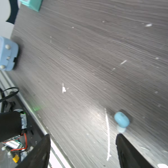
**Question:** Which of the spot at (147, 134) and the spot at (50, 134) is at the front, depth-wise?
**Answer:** The spot at (147, 134).

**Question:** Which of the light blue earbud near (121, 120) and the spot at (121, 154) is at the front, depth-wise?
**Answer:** The spot at (121, 154).

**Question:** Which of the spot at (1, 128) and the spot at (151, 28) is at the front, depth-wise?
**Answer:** The spot at (151, 28).

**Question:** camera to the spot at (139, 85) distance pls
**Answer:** About 5.4 inches.

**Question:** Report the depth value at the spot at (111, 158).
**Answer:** About 5.8 inches.

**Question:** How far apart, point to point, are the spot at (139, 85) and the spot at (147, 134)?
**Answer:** About 2.5 inches.

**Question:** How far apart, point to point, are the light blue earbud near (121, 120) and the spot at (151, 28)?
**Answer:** About 5.1 inches.

